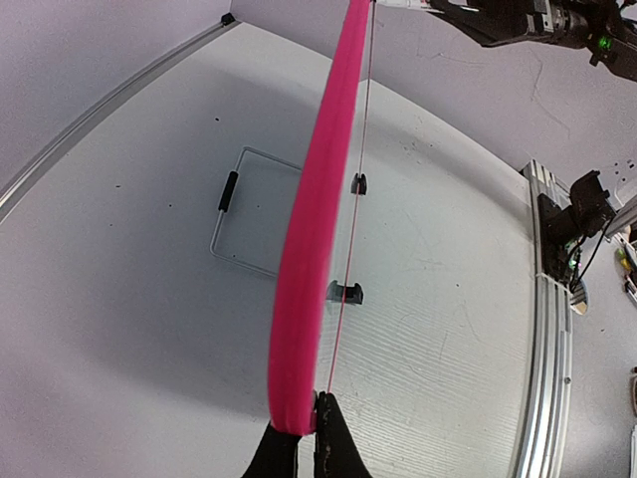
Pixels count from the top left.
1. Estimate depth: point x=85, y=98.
Approx. 39.6 cm.
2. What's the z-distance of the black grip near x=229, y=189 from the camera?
Approx. 38.8 cm.
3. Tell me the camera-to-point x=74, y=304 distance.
Approx. 27.8 cm.
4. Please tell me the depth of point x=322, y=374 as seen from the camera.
Approx. 32.0 cm.
